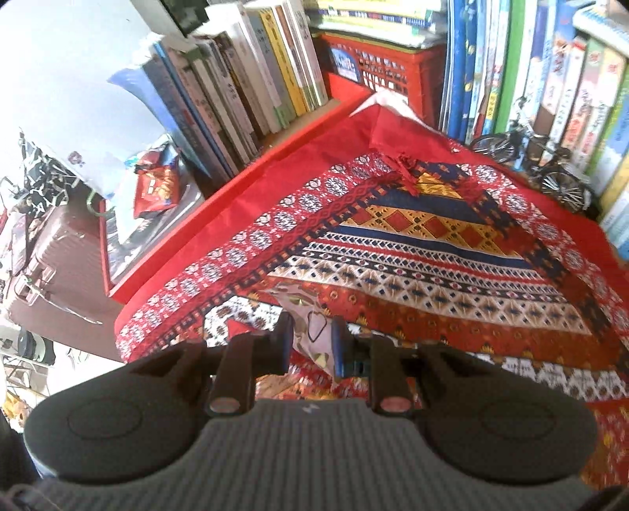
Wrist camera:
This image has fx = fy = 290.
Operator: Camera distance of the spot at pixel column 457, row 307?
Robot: 272 millimeters.
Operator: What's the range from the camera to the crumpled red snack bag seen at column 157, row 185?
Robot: I'd estimate 404 millimeters.
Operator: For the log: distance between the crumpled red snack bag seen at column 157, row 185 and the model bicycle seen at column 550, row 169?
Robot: I get 550 millimeters.
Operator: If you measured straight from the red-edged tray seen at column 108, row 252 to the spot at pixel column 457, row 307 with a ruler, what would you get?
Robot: I get 541 millimeters.
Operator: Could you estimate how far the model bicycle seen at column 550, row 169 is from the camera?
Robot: Close to 258 millimeters.
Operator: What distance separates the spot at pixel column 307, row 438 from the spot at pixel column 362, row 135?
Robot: It comes to 386 millimeters.
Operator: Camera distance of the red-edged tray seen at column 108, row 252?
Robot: The camera is 435 millimeters from the red-edged tray seen at column 108, row 252.
